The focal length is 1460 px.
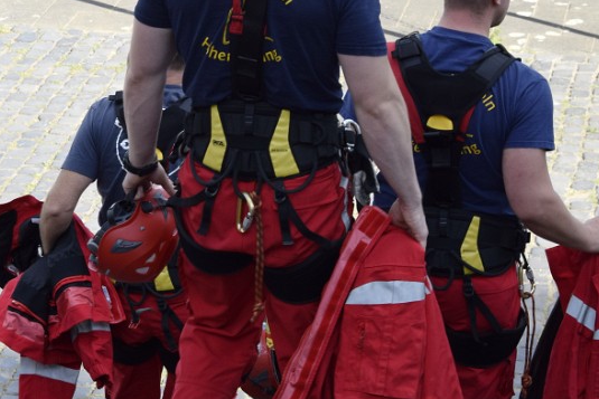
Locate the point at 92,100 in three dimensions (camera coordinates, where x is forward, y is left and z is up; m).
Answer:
(10.40, 1.49, 0.72)

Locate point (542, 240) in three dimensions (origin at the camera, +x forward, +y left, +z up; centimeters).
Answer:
(840, -138, -23)

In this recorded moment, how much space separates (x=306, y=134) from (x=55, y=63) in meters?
7.31

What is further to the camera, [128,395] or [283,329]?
[128,395]

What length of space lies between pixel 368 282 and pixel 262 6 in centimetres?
83

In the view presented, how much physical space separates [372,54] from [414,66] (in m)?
0.69

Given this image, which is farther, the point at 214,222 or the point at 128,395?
the point at 128,395

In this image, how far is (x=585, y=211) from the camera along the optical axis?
28.8 feet

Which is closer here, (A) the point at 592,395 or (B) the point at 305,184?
(B) the point at 305,184

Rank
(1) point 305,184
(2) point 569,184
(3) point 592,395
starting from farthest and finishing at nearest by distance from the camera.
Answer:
(2) point 569,184 → (3) point 592,395 → (1) point 305,184

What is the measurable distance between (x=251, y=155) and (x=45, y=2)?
8.81 m

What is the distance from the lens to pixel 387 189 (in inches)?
188

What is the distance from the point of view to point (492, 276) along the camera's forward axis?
4.79 meters

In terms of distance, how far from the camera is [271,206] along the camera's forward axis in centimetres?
417

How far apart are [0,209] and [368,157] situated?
170 cm

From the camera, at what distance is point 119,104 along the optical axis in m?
5.04

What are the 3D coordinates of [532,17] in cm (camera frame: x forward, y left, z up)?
(1232, -194, 152)

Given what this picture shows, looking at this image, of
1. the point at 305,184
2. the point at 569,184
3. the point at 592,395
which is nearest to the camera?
the point at 305,184

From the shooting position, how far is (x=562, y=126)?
33.0 ft

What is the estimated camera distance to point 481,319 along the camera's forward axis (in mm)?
4805

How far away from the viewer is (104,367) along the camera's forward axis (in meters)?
5.04

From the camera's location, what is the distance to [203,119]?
4242mm

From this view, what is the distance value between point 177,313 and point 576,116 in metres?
5.69
